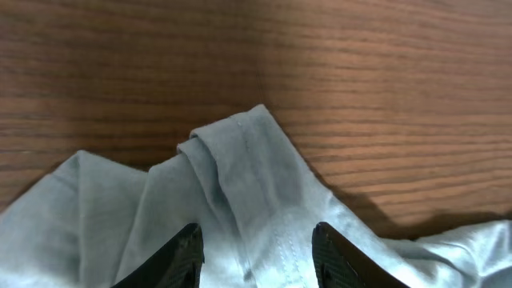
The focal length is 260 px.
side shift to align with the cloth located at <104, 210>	55 mm to the left.
